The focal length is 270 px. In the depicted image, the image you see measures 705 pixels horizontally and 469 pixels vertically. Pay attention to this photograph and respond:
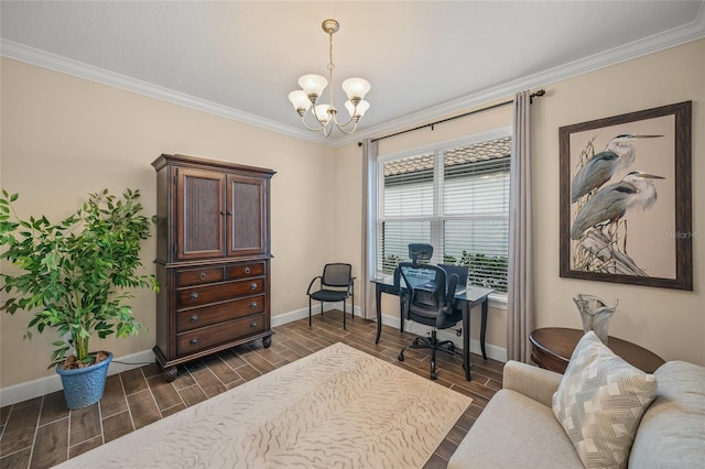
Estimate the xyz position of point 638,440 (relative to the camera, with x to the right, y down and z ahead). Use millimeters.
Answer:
(1018, 736, 966)

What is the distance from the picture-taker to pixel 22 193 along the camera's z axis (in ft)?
7.32

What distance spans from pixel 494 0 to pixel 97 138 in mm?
3467

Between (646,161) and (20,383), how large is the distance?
17.5 ft

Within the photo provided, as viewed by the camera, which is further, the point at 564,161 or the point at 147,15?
the point at 564,161

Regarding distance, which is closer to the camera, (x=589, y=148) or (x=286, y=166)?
(x=589, y=148)

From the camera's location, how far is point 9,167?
2.18 metres

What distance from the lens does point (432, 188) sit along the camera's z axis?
3543 mm

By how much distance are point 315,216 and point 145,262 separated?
231 cm

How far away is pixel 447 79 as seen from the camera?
2.71m

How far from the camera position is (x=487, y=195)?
3.07 metres

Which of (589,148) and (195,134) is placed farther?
(195,134)

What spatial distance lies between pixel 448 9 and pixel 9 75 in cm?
343

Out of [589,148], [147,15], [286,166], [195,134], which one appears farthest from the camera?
[286,166]

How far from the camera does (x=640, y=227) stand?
7.03 feet

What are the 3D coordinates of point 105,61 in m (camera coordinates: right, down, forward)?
(-2.18, -1.53, 2.39)

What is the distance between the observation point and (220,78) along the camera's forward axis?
269cm

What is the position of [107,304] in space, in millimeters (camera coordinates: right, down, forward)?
(-2045, 584, 2262)

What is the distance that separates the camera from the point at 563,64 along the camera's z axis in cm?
245

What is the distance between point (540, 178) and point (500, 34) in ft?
4.37

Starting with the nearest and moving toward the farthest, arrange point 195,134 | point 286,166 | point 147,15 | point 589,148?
point 147,15 < point 589,148 < point 195,134 < point 286,166

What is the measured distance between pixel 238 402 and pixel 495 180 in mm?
3300

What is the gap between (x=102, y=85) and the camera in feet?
8.45
